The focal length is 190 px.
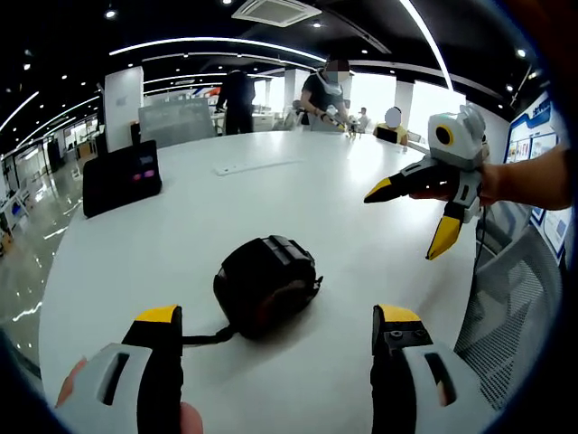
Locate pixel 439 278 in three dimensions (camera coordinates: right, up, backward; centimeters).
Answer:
(24.7, -9.2, -21.8)

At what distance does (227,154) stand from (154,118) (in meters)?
0.612

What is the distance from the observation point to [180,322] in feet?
0.286

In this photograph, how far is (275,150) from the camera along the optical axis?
0.747 meters

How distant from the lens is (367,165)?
68.4cm

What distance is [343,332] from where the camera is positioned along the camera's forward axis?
0.168 metres

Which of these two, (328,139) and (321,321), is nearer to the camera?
(321,321)

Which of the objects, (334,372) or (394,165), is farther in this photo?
(394,165)

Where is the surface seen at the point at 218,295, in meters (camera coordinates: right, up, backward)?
(-0.053, -0.060, -0.139)

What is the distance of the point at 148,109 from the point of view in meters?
0.736

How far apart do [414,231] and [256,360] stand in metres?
0.361

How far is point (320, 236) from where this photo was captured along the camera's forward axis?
29.9 cm

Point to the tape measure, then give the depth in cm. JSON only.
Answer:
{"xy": [264, 285], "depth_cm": 12.3}

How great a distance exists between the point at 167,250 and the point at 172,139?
94.9 cm

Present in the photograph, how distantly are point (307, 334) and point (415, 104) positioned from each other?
19.790 feet

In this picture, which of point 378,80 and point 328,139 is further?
point 378,80

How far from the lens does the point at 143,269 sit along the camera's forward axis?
21.2cm

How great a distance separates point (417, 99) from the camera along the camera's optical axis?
350.0 cm
